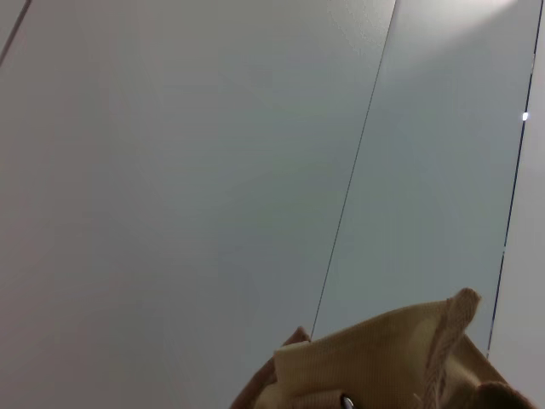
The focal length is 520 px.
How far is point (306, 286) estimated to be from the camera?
24.09 inches

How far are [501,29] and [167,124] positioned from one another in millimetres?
685

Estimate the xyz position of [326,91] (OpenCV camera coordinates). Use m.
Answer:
(0.072, -0.140, 0.630)

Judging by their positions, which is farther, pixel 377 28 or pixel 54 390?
pixel 377 28

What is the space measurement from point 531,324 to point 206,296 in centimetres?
60.8

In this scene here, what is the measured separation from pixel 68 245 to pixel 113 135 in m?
0.102

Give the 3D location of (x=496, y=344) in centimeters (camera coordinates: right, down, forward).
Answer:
(38.6, 23.3, 88.4)

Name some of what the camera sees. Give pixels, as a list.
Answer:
- bag [383,358]

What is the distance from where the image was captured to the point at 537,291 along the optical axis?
2.862ft

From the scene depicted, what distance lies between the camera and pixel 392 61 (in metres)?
0.711

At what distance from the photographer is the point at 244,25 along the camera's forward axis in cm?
54.7

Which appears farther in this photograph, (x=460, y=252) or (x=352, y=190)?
(x=460, y=252)

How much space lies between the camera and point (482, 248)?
0.883 m

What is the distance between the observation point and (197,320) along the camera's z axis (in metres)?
0.512

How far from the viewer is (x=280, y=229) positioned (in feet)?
1.919

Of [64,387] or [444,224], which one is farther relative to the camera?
[444,224]

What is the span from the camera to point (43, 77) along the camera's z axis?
1.368 ft

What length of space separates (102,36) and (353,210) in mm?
368
